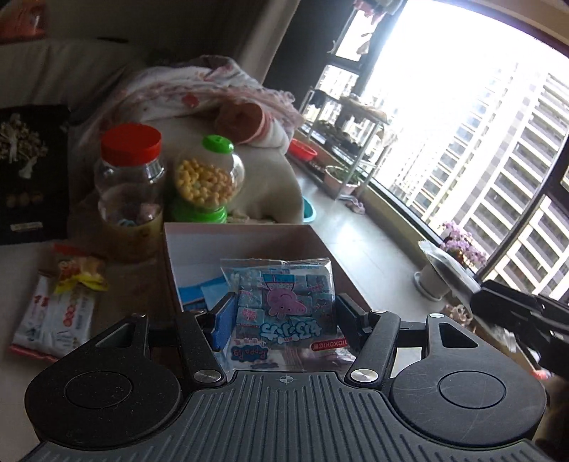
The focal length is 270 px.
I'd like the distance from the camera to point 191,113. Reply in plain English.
The distance from the camera to point 191,113 comes out to 1.2 ft.
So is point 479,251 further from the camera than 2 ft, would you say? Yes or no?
yes
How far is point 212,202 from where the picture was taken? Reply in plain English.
Point 212,202 lies at roughly 1.0 ft from the camera.
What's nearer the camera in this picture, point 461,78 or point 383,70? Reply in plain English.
Weighing point 461,78 against point 383,70 for camera distance, the nearer is point 461,78.
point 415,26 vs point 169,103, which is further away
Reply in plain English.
In terms of distance to the camera, between point 415,26 and point 169,103 the larger belongs to point 415,26.
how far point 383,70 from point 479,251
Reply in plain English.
The direct distance between point 383,70 and point 479,251 works out to 6.4 ft.
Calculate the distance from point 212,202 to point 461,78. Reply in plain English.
Point 212,202 and point 461,78 are 8.6 ft apart.
